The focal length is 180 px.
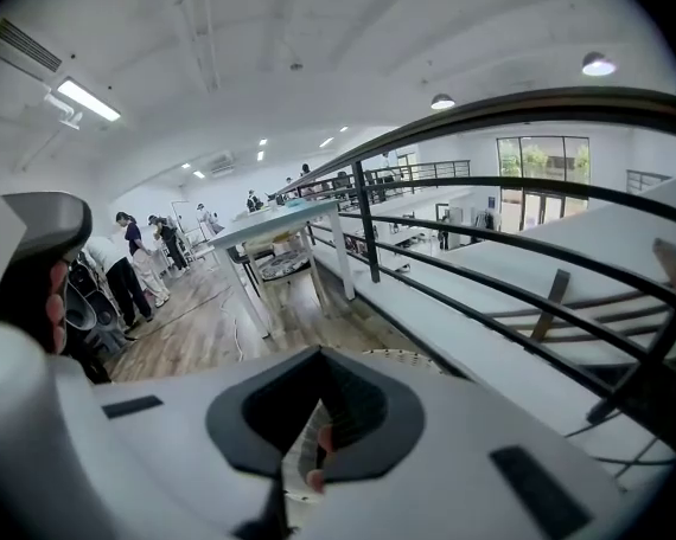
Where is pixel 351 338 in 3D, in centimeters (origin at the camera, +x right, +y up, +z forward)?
(8.4, -41.1, 104.8)

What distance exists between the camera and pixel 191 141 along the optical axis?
2.117 m

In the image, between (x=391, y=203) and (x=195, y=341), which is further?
(x=391, y=203)

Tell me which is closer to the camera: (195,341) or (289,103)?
(195,341)

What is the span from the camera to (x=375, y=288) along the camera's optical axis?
1.243 meters

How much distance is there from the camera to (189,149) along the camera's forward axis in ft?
7.093

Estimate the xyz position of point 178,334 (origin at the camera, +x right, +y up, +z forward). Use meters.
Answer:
(-1.522, -0.645, 1.312)

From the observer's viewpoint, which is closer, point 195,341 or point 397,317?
point 397,317

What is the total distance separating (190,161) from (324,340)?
365.6 centimetres

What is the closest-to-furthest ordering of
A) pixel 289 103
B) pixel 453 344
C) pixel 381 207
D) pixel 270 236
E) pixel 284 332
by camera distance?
pixel 453 344, pixel 270 236, pixel 284 332, pixel 289 103, pixel 381 207

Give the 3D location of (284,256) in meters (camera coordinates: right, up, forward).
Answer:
(-0.390, 0.098, 1.256)

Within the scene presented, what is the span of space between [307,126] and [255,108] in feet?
3.483

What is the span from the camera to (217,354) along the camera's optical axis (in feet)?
3.510

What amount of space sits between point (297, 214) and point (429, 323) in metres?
0.891

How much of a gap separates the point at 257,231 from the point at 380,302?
2.717ft

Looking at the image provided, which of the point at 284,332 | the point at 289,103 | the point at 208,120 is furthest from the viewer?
the point at 289,103

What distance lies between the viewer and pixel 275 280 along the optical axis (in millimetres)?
1016

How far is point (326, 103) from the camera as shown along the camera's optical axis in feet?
9.252

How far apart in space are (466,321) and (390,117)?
4.831 metres

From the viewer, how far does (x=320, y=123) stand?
3001 millimetres

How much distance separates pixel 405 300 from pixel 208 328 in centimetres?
163.6

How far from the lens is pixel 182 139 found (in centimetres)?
200.8

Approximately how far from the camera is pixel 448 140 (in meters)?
4.699
